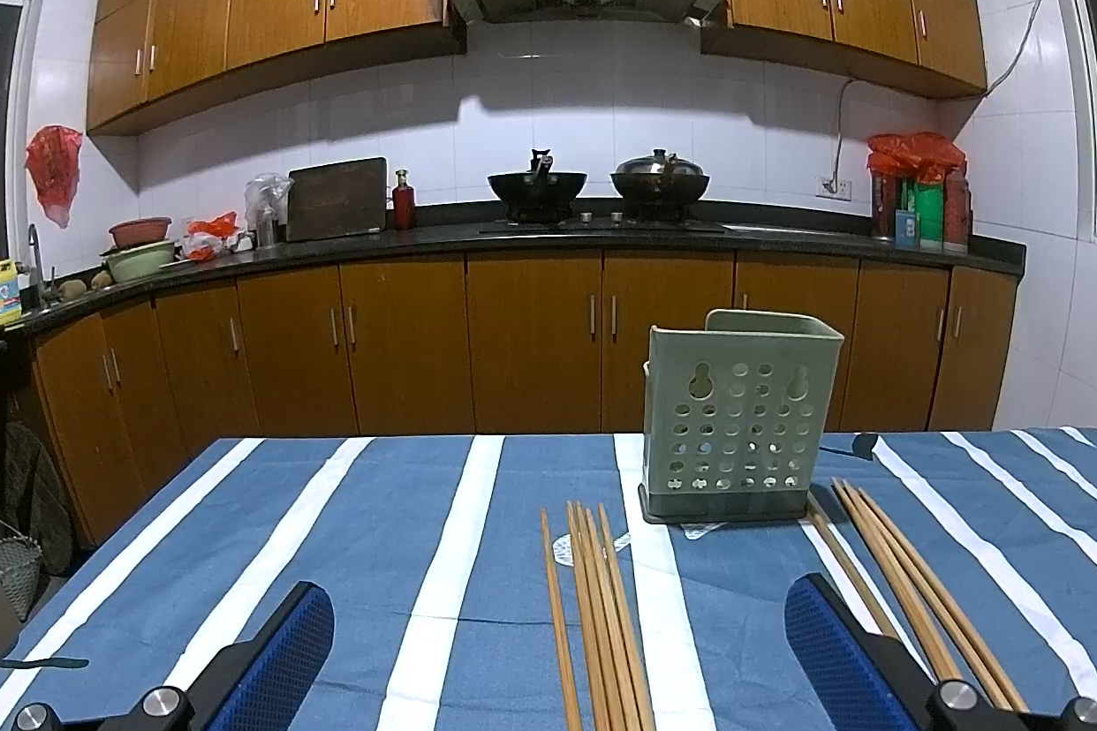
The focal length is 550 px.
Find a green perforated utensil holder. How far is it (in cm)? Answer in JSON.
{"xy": [736, 393], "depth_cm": 34.6}
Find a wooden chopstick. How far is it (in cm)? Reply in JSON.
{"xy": [613, 564], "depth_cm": 33.6}
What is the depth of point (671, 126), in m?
1.781
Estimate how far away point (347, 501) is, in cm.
41.1
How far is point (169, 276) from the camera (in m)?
1.454
